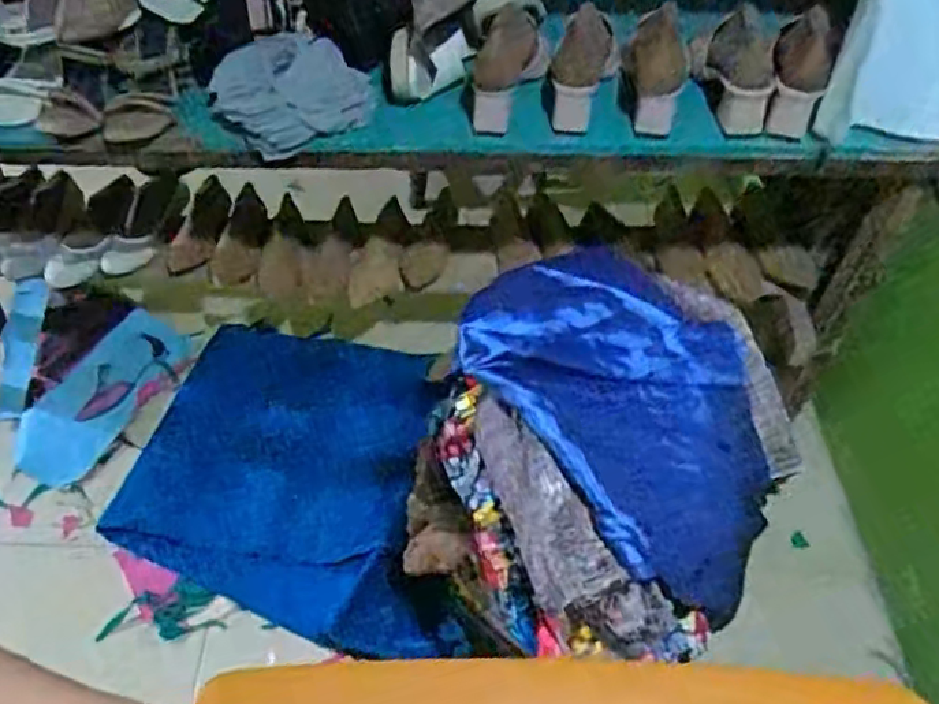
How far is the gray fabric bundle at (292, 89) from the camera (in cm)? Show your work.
Edges: (231, 131), (364, 72)
Physical size across the view: about 18.6 cm
Size in pixels = sqrt((364 - 231)^2 + (131 - 72)^2) = 145 px
Focal length: about 840 px
Depth = focal length * physical size / size in pixels = 840 * 18.6 / 145 = 107.8 cm
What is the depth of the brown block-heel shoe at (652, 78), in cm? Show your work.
Edges: (648, 12), (667, 135)
Physical size across the view: about 15.5 cm
Size in pixels = sqrt((667 - 648)^2 + (135 - 12)^2) = 124 px
Depth = focal length * physical size / size in pixels = 840 * 15.5 / 124 = 105.0 cm
